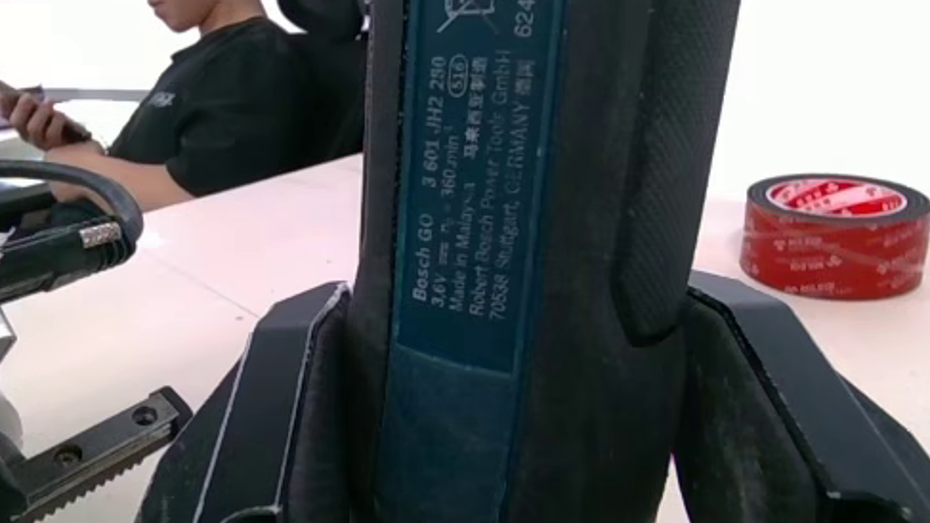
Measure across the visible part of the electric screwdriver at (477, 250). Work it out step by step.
True span ≈ 3.2 cm
Edges: (362, 243), (690, 264)
Apparent span = √((690 − 362)² + (264 − 243)²) = 329 px
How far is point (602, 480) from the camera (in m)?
0.07
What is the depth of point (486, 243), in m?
0.07
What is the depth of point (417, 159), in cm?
6.7
